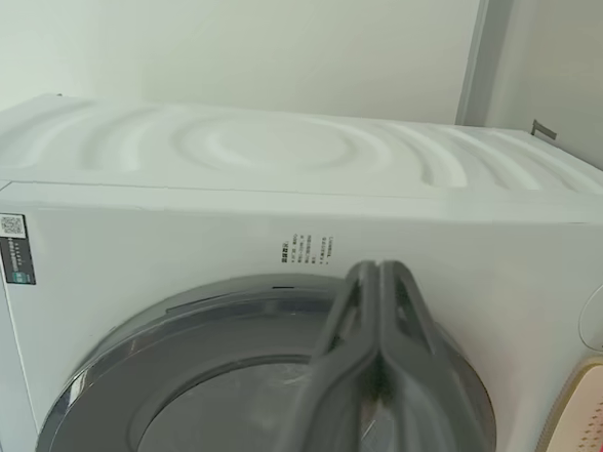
- point [385, 16] depth from viewpoint: 87.9 cm
- camera distance difference point [319, 36] vs point [14, 329]: 45.7 cm
- point [14, 371] to point [14, 329] straight line: 4.1 cm
- nearest pick (point [6, 215], point [211, 50]): point [6, 215]
- measured depth of point [7, 294]: 40.2 cm
- point [14, 371] depth value: 43.1 cm
- measured distance point [319, 36] to point [6, 215]: 63.5 cm
